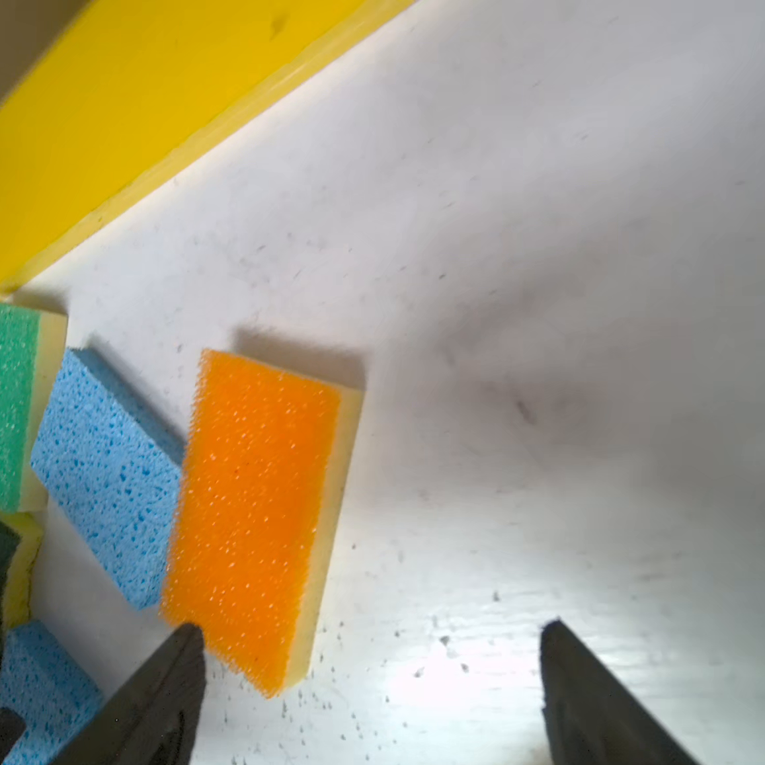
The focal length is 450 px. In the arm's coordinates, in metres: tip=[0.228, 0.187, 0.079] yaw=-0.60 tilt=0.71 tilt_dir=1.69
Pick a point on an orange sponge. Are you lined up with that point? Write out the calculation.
Orange sponge: at (276, 422)
Spot straight below the gripper: (467, 553)
Error right in the picture ≈ -0.069 m
Error up in the picture ≈ 0.042 m
Picture right, in the arm's axes = (cos(yaw), sin(yaw)) = (cos(-0.60), sin(-0.60)) = (0.825, -0.565)
Picture up, in the arm's axes = (-sin(yaw), cos(yaw)) = (0.565, 0.825)
Move = error right × picture right + error up × picture up = -0.069 × (0.825, -0.565) + 0.042 × (0.565, 0.825) = (-0.033, 0.074) m
Target = tip + move = (0.228, 0.187) + (-0.033, 0.074) = (0.195, 0.261) m
Length of the move = √((-0.033)² + 0.074²) = 0.081 m
Lined up (within 0.02 m)? 0.081 ≥ 0.02, so no
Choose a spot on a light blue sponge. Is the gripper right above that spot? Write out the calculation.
Light blue sponge: at (108, 458)
Spot straight below the gripper: (467, 553)
Error right in the picture ≈ -0.182 m
Error up in the picture ≈ 0.025 m
Picture right, in the arm's axes = (cos(yaw), sin(yaw)) = (cos(-0.60), sin(-0.60)) = (0.825, -0.565)
Picture up, in the arm's axes = (-sin(yaw), cos(yaw)) = (0.565, 0.825)
Move = error right × picture right + error up × picture up = -0.182 × (0.825, -0.565) + 0.025 × (0.565, 0.825) = (-0.136, 0.123) m
Target = tip + move = (0.228, 0.187) + (-0.136, 0.123) = (0.092, 0.310) m
Length of the move = √((-0.136)² + 0.123²) = 0.183 m
Lined up (within 0.02 m)? 0.183 ≥ 0.02, so no
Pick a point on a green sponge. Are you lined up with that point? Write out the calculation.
Green sponge: at (15, 337)
Spot straight below the gripper: (467, 553)
Error right in the picture ≈ -0.262 m
Error up in the picture ≈ 0.087 m
Picture right, in the arm's axes = (cos(yaw), sin(yaw)) = (cos(-0.60), sin(-0.60)) = (0.825, -0.565)
Picture up, in the arm's axes = (-sin(yaw), cos(yaw)) = (0.565, 0.825)
Move = error right × picture right + error up × picture up = -0.262 × (0.825, -0.565) + 0.087 × (0.565, 0.825) = (-0.167, 0.220) m
Target = tip + move = (0.228, 0.187) + (-0.167, 0.220) = (0.061, 0.407) m
Length of the move = √((-0.167)² + 0.220²) = 0.276 m
Lined up (within 0.02 m)? 0.276 ≥ 0.02, so no
